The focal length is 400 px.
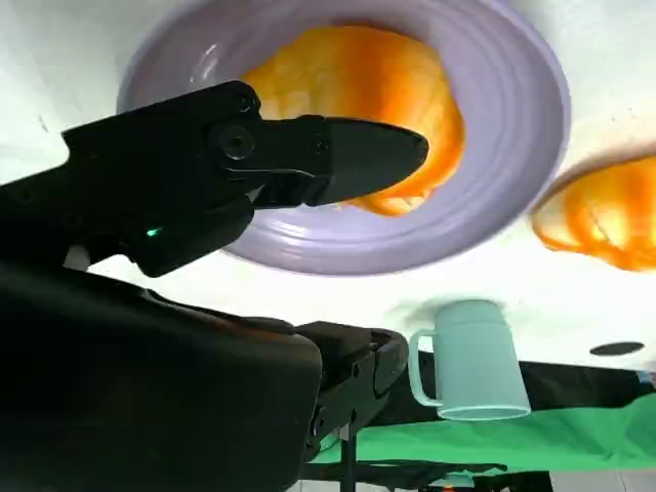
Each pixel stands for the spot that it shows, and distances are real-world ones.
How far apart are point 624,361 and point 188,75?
0.611 meters

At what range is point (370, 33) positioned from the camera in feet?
0.493

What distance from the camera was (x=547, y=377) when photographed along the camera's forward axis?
2.457ft

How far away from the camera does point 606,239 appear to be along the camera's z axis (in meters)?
0.212

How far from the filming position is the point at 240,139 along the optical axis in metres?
0.080

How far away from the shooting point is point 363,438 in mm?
675

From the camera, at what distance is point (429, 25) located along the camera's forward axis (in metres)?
0.153

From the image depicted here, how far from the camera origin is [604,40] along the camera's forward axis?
0.518 feet

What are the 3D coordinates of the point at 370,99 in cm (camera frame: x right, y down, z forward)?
(1.6, -5.7, 15.2)

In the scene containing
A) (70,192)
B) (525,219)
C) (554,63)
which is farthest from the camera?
(525,219)

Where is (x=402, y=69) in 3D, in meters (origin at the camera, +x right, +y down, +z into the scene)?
(0.028, -0.069, 0.152)

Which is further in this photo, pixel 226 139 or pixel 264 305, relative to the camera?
pixel 264 305

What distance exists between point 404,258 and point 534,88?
13.1cm

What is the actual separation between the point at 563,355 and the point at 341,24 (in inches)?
20.43

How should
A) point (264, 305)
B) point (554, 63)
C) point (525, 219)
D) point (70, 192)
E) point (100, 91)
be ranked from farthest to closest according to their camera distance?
1. point (264, 305)
2. point (525, 219)
3. point (100, 91)
4. point (554, 63)
5. point (70, 192)

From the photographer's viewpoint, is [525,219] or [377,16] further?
[525,219]

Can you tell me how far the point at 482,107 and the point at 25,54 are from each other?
0.655 ft

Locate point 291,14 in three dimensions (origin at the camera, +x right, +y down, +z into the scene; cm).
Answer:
(-1.4, -9.1, 15.3)

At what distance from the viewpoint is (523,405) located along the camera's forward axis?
33.0 cm

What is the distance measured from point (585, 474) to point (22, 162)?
102.79 inches

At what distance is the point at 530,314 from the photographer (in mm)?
397

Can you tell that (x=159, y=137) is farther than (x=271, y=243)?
No
